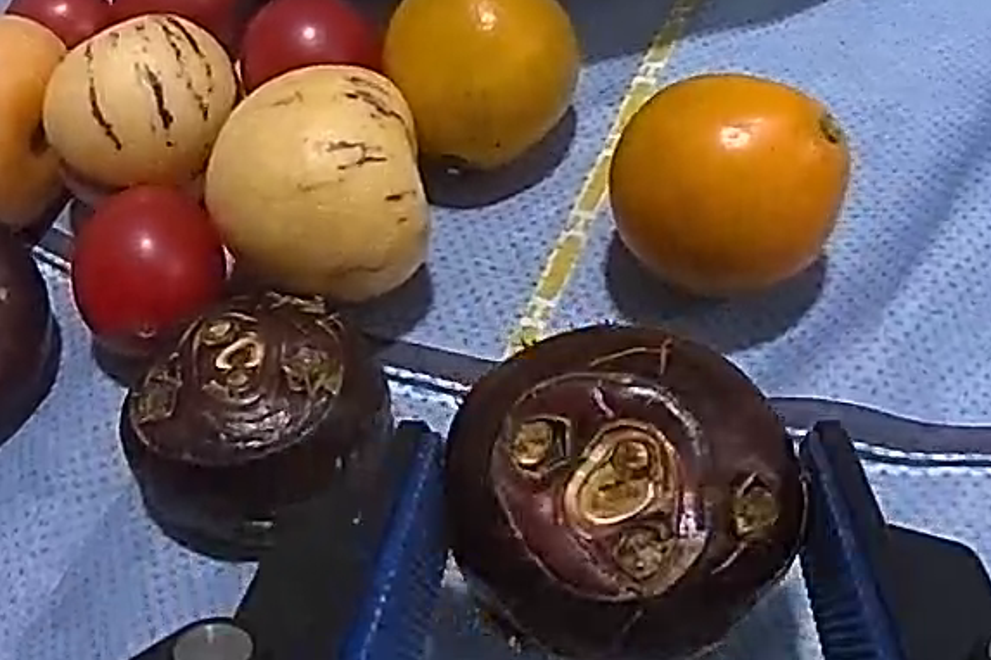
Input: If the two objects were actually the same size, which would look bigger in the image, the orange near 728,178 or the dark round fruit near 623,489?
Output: the dark round fruit
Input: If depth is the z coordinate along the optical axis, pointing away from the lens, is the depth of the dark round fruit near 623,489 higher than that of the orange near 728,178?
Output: no
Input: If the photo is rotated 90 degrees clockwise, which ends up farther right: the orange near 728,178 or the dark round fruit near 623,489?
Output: the orange
